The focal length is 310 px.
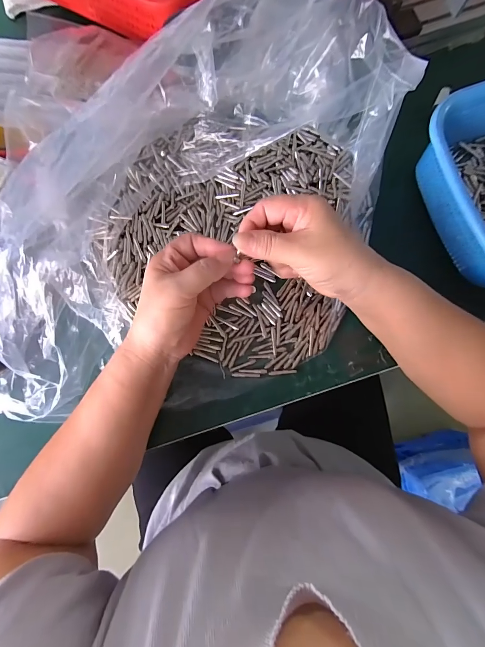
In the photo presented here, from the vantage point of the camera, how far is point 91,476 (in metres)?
0.256

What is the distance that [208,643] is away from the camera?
0.167m

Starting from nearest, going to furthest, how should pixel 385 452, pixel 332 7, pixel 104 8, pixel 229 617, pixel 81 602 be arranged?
pixel 229 617
pixel 81 602
pixel 332 7
pixel 104 8
pixel 385 452

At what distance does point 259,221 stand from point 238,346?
0.131m

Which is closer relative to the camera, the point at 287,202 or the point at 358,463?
the point at 287,202

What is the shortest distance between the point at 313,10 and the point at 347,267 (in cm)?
24.0

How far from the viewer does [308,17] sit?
283mm

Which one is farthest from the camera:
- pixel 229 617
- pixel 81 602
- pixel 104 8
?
pixel 104 8

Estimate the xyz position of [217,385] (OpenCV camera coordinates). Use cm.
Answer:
(-2.8, 6.4, 32.8)

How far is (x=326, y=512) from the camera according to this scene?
25.0cm

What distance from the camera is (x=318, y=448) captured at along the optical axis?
469mm

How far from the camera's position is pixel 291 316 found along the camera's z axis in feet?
1.128

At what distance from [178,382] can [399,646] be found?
0.769ft

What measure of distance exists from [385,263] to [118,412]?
0.837 ft

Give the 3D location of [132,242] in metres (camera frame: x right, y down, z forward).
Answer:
(-0.126, -0.092, 0.342)

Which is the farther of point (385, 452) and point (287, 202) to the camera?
point (385, 452)

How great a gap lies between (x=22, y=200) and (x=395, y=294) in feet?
1.212

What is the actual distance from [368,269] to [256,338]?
13.2cm

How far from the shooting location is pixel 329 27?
0.920 ft

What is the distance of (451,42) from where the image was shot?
41.1 cm

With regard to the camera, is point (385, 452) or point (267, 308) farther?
point (385, 452)

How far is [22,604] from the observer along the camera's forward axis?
0.201 meters

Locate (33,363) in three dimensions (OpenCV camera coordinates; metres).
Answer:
(-0.224, 0.043, 0.315)
